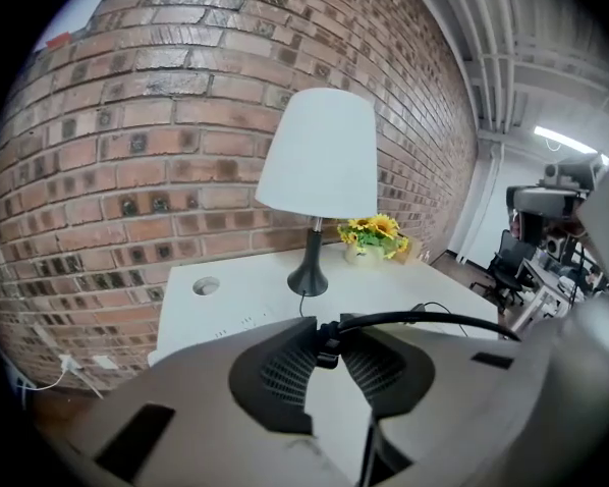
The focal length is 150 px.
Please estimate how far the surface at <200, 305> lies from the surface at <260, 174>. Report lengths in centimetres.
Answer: 30.9 cm
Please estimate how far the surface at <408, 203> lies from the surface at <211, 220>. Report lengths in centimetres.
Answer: 95.4 cm
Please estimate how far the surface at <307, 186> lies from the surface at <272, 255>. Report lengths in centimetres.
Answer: 30.9 cm
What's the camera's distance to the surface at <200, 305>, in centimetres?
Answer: 26.0 cm
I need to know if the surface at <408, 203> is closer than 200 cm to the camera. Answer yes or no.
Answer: Yes
